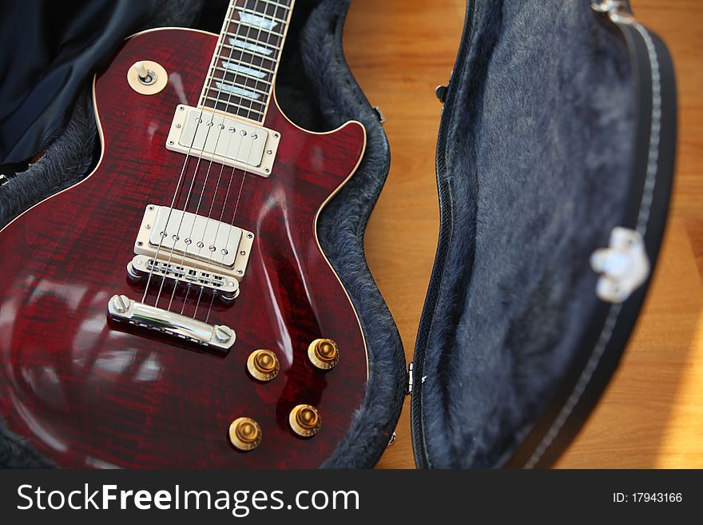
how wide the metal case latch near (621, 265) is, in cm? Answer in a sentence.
A grasp on the metal case latch near (621, 265) requires a jaw opening of about 3.9 cm.

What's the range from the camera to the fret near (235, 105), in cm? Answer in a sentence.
The fret near (235, 105) has a depth from the camera of 97.1 cm.

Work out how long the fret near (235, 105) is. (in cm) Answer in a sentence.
At its longest, the fret near (235, 105) measures roughly 5.2 cm.

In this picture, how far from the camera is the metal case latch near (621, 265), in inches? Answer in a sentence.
The camera is separated from the metal case latch near (621, 265) by 28.3 in.

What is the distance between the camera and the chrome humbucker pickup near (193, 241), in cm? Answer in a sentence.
The estimated depth of the chrome humbucker pickup near (193, 241) from the camera is 89.1 cm.

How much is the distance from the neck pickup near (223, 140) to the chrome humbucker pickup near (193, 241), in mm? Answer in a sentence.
The distance separating the neck pickup near (223, 140) and the chrome humbucker pickup near (193, 241) is roughly 103 mm.

